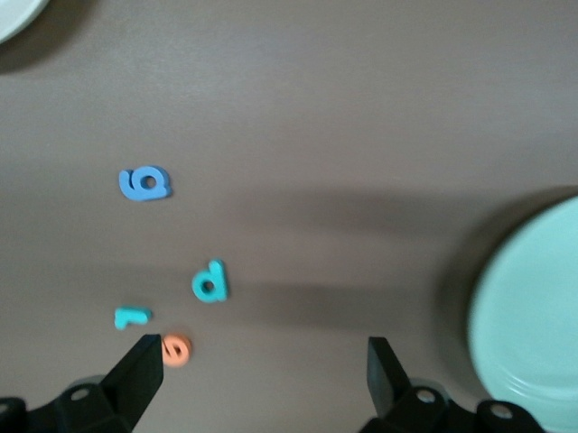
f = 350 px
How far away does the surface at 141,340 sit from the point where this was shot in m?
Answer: approx. 0.140 m
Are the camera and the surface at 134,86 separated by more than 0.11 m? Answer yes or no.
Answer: yes
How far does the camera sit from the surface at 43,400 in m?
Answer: approx. 0.300 m
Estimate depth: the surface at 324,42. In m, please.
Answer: approx. 0.235 m
